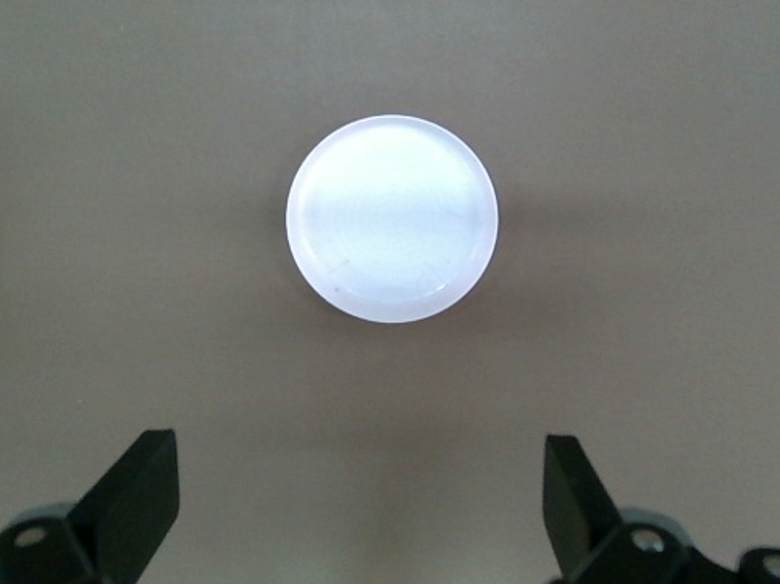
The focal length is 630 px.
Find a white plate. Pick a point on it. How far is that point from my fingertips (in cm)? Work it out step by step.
Where the fingertips would meet: at (366, 449), depth ≈ 16.4 cm
White plate: at (391, 212), depth ≈ 55.0 cm
Ahead = object depth - fingertip depth = 55.0 - 16.4 = 38.6 cm
Right of the fingertips ≈ -0.4 cm
Down from the fingertips ≈ -6.8 cm
Distance = √(ahead² + right² + down²) = √(38.6² + (-0.4)² + (-6.8)²) = 39.2 cm
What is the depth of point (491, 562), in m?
0.624
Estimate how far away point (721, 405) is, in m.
0.596
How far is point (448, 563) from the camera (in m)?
0.624
